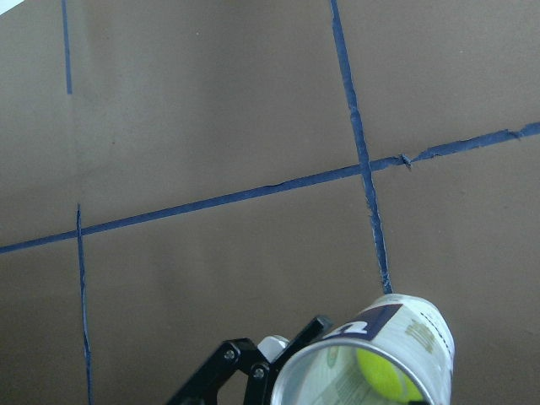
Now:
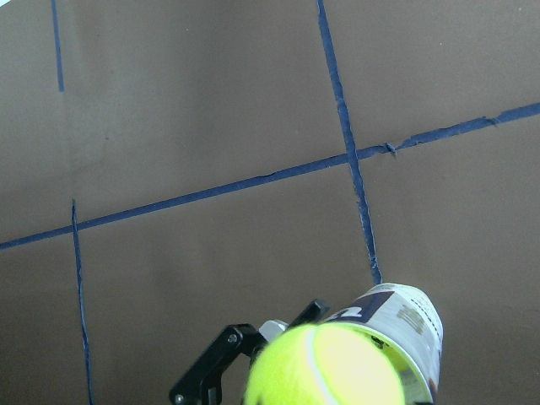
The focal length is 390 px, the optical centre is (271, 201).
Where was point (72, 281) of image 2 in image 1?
[75, 287]
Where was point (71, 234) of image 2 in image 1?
[75, 239]
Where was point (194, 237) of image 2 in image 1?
[199, 246]
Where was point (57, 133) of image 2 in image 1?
[64, 136]
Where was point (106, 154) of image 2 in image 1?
[113, 159]
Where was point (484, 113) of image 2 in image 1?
[507, 126]
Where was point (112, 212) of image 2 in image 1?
[117, 218]
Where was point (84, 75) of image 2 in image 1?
[93, 78]
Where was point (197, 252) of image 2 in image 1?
[201, 262]
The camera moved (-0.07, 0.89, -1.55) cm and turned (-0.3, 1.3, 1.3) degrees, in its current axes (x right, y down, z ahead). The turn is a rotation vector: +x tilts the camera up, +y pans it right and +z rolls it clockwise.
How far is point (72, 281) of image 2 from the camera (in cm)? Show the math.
In image 1: (75, 287)
Lens distortion: small
With the camera's turn undone = (75, 287) rotated by (0.3, -1.3, -1.3) degrees = (66, 290)
Parallax in y = 290 − 281 = 9 px, too small to triangulate
Depth by eye ≈ 54.6 cm
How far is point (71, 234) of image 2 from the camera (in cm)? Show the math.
In image 1: (75, 239)
Lens distortion: small
With the camera's turn undone = (75, 239) rotated by (0.3, -1.3, -1.3) degrees = (65, 242)
Parallax in y = 242 − 234 = 8 px, too small to triangulate
Depth by eye ≈ 55.4 cm
